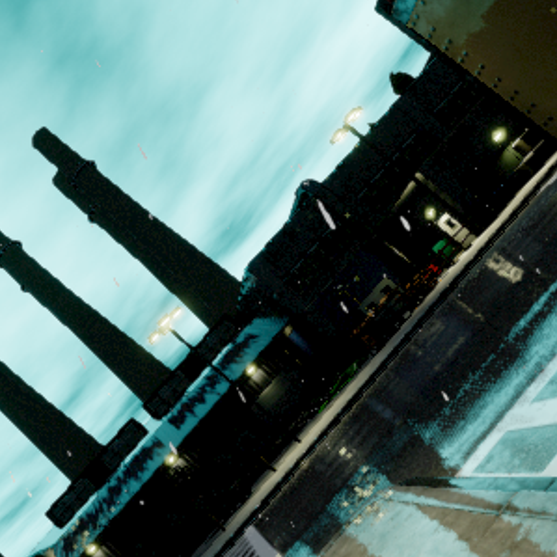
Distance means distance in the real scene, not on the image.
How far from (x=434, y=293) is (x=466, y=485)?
24.8m

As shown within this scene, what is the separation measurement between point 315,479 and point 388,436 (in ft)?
17.2

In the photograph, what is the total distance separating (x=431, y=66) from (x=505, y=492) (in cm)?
4595

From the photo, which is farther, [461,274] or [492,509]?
[461,274]

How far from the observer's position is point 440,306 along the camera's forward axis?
28730 millimetres

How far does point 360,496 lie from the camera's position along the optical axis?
43.1ft

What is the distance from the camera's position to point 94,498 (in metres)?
42.9

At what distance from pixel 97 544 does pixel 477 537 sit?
42226mm

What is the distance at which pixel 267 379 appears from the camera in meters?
47.2

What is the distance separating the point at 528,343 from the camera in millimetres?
12062

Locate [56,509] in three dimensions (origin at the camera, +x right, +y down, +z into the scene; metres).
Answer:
(-18.25, 19.02, 44.62)

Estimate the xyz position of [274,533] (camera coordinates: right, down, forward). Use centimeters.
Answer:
(-8, 832, 1827)

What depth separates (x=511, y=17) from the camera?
3588mm

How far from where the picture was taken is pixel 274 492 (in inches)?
1010

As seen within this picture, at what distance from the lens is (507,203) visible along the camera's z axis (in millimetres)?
36749

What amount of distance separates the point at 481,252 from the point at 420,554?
979 inches

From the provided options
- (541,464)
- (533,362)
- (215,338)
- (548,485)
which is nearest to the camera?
(548,485)

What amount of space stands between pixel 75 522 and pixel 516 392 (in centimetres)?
4017

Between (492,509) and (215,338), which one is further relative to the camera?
(215,338)

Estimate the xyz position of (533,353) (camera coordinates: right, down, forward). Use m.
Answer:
(4.47, 1.46, 11.28)

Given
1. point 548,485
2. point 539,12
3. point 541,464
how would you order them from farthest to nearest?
point 541,464 > point 548,485 > point 539,12

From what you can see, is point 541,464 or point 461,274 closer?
point 541,464

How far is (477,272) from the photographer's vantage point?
88.1 ft
